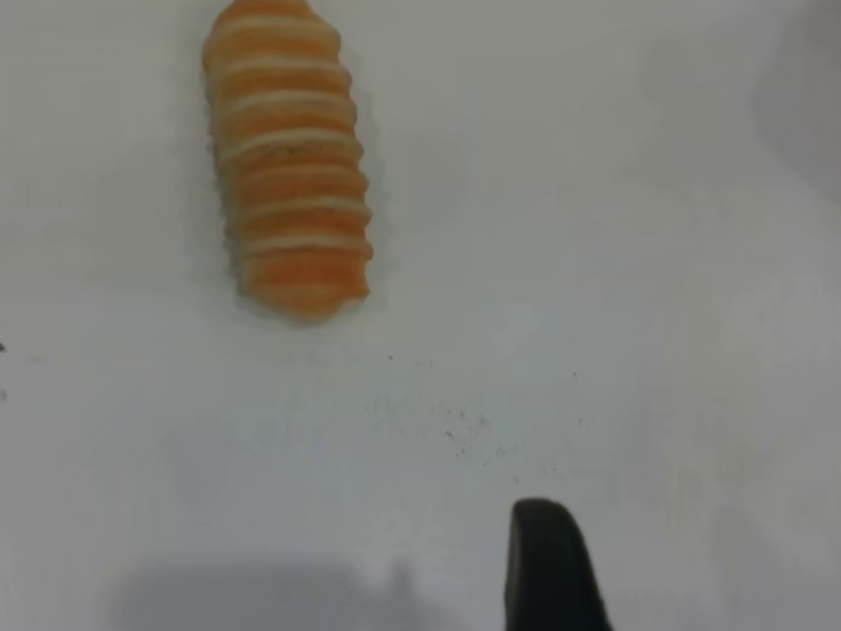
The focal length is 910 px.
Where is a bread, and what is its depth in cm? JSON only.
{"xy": [286, 158], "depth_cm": 34.1}
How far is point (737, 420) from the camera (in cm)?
38.9
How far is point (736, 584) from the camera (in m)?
0.37
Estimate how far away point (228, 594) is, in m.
0.34
